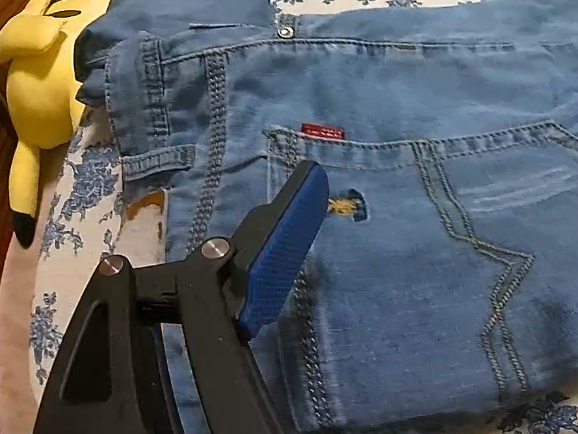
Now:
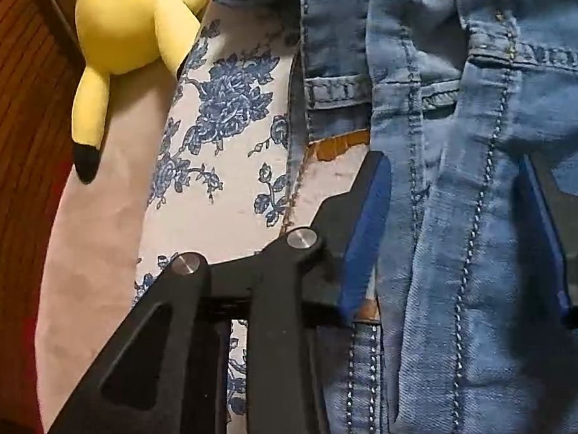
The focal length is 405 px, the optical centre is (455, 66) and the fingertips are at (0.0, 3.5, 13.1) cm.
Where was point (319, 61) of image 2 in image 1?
[126, 144]
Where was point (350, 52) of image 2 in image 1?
[143, 135]
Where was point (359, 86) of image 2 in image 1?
[149, 160]
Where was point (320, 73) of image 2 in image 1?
[127, 153]
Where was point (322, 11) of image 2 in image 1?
[120, 106]
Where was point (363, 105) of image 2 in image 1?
[153, 175]
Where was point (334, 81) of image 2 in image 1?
[134, 159]
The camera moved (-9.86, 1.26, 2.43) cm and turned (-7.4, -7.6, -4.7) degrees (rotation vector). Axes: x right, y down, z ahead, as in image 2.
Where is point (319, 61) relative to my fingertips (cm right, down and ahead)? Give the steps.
Same point in image 1: (126, 144)
Lens distortion: too large to triangulate
Depth ≈ 14.7 cm
Right of the camera ≈ -5.1 cm
Down from the camera ≈ -0.2 cm
Offset = (right, down, depth) - fingertips = (-5.1, -0.2, 14.7) - (0.0, 3.5, 13.1) = (-5.1, -3.7, 1.6) cm
Between the fingers? no
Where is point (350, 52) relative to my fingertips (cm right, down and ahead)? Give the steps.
Same point in image 1: (143, 135)
Lens distortion: too large to triangulate
Depth ≈ 14.8 cm
Right of the camera = (x - centre x) · depth / focal length = (350 - 455) · 14.8 / 405 = -3.8 cm
Down from the camera = (y - centre y) · depth / focal length = (52 - 66) · 14.8 / 405 = -0.5 cm
Offset = (right, down, depth) - fingertips = (-3.8, -0.5, 14.8) - (0.0, 3.5, 13.1) = (-3.8, -4.0, 1.7) cm
Between the fingers? no
